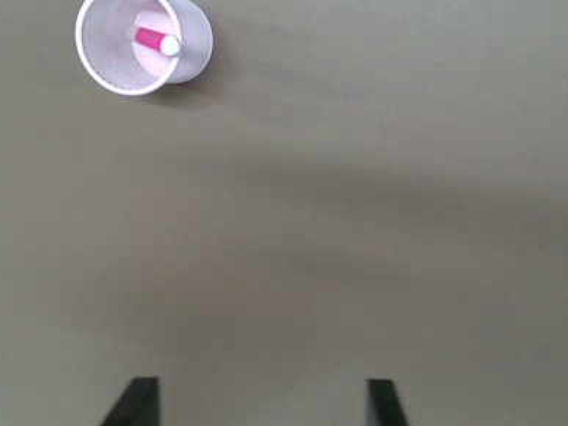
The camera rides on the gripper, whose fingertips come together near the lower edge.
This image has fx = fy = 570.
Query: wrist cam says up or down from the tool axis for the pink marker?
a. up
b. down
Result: a
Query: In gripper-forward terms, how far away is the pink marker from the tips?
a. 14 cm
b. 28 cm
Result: b
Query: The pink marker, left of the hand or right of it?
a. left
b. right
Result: a
